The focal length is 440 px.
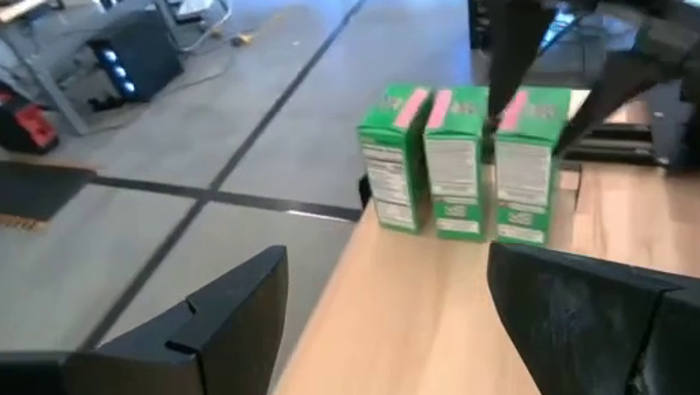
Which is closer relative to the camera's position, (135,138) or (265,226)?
(265,226)

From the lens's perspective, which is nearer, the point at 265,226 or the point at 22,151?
the point at 265,226

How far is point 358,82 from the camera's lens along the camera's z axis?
105.36 inches

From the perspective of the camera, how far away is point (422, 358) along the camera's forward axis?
0.34m

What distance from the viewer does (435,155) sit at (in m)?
0.34

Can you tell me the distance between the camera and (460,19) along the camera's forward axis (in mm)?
3030

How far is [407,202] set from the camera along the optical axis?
0.40 metres

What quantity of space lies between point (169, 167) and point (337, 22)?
5.900 feet

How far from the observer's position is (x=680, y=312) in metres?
0.06

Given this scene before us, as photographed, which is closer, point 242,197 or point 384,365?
point 384,365

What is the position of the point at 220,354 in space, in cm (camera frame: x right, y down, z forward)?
(-2.0, 2.4, 6.7)

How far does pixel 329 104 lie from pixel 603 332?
255.9cm

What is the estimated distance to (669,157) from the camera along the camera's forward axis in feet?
1.94

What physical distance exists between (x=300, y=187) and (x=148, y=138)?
1.27 m

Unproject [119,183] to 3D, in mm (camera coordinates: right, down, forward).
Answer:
(-1293, -78, 2446)

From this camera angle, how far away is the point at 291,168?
2189 mm

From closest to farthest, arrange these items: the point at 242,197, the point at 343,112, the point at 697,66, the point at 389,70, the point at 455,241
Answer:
1. the point at 697,66
2. the point at 455,241
3. the point at 242,197
4. the point at 343,112
5. the point at 389,70

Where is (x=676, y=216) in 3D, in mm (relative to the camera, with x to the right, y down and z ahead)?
(407, 24, 552)

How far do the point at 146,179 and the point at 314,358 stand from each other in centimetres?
233.0

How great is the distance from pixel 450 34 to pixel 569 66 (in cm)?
86.8

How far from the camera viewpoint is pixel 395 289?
15.21 inches

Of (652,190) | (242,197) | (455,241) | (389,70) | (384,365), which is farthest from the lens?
(389,70)

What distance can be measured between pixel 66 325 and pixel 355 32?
2563mm
